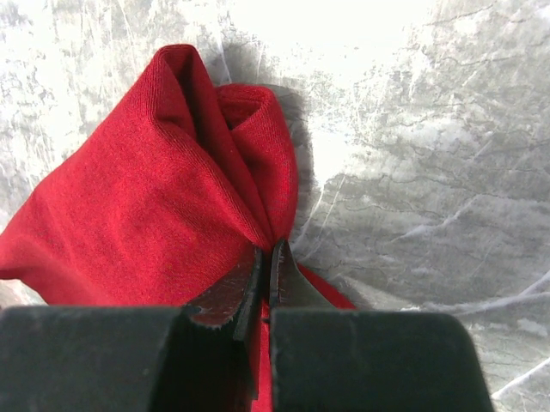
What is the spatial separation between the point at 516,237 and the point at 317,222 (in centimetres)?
6.8

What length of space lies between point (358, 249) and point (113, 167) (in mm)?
112

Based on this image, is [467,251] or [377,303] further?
[377,303]

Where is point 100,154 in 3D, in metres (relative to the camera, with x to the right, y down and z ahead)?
(-0.081, -0.023, 0.150)

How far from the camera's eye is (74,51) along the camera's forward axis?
164 millimetres

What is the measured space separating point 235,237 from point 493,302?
0.325 ft

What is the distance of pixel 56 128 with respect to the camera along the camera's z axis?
0.20m

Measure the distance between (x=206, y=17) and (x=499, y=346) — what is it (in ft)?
0.53

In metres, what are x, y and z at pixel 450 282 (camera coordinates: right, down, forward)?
(0.061, 0.029, 0.122)

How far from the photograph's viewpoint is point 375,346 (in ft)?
0.10

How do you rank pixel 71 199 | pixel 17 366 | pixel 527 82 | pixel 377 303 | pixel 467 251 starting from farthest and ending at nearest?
1. pixel 71 199
2. pixel 377 303
3. pixel 467 251
4. pixel 527 82
5. pixel 17 366

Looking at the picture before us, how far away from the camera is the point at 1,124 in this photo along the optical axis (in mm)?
230

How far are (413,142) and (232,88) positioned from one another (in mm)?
67

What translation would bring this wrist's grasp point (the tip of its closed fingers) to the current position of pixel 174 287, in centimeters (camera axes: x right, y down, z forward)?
(-4.7, 2.2, 1.5)

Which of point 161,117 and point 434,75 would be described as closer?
point 434,75

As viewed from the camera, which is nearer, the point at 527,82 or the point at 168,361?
the point at 168,361

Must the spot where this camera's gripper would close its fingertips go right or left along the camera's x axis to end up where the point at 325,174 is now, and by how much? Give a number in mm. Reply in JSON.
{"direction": "right", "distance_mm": 22}

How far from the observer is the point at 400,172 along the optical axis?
0.372 feet

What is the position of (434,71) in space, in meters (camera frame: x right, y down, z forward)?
(0.044, -0.038, 0.096)

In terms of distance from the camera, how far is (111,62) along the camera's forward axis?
0.15m

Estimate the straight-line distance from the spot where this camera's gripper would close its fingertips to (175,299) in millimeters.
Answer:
59

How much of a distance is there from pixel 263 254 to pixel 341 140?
0.162 ft

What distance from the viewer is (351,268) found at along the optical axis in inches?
5.52

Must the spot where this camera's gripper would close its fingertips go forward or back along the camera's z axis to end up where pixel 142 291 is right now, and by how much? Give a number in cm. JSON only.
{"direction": "forward", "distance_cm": 2.8}

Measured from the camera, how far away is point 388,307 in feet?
0.46

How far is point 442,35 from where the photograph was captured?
0.09m

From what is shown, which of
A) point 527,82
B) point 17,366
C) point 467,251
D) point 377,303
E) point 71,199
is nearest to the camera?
point 17,366
